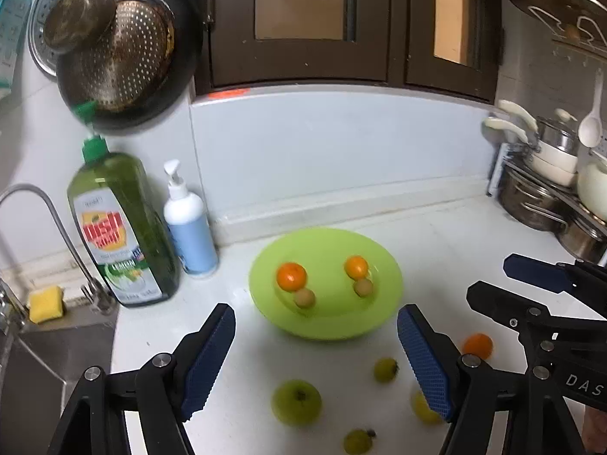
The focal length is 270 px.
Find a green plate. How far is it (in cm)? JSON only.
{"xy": [339, 314], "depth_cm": 34.0}
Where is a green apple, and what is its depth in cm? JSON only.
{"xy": [296, 401], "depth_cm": 21.0}
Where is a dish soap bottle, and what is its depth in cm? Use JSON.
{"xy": [183, 211], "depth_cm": 31.8}
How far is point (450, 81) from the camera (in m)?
0.49
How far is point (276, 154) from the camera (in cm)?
41.2
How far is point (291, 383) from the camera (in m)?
0.23
